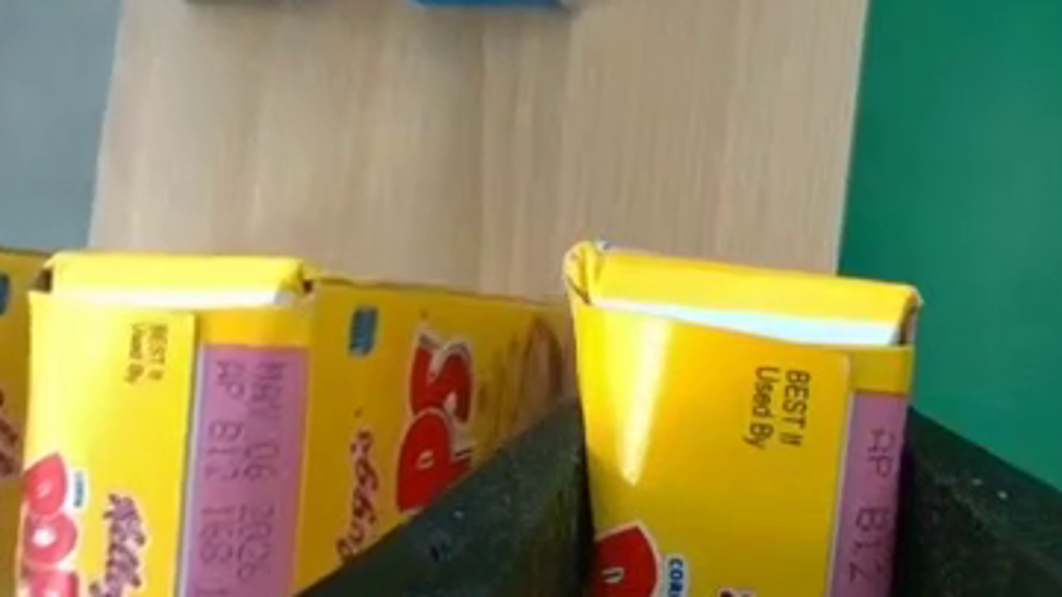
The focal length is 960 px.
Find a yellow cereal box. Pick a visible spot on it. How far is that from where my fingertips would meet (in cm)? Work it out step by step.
Where the fingertips would meet: pixel (732, 444), depth: about 11.0 cm
Yellow cereal box: pixel (742, 360), depth: about 8.6 cm
Ahead = object depth - fingertip depth = 8.6 - 11.0 = -2.4 cm
Right of the fingertips: about -0.1 cm
Down from the fingertips: about -1.2 cm
Distance = sqrt(ahead^2 + right^2 + down^2) = sqrt((-2.4)^2 + (-0.1)^2 + (-1.2)^2) = 2.7 cm
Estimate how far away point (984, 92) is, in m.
0.362
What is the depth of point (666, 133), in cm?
23.1
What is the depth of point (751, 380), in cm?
8.6
